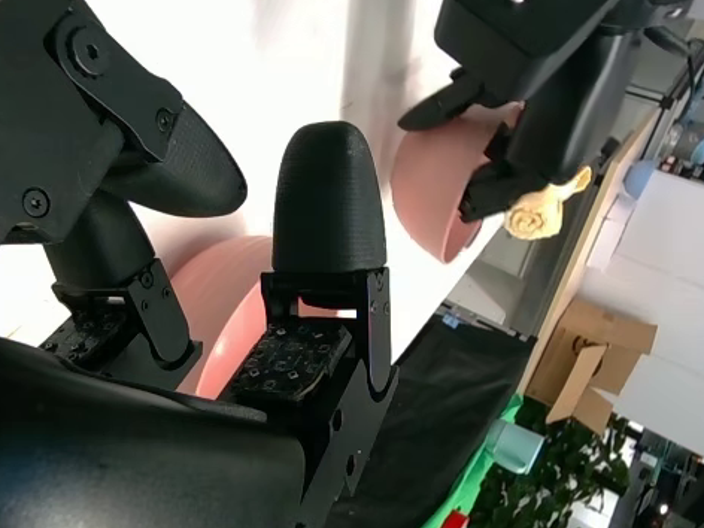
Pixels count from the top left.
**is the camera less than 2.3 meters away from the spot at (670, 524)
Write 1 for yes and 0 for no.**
0

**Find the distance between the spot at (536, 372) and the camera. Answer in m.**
2.16

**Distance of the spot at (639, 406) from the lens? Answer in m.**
2.27

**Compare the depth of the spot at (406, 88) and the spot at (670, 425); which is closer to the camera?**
spot at (406, 88)

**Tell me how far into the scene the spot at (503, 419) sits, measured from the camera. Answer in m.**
1.15

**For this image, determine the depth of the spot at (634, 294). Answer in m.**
2.12

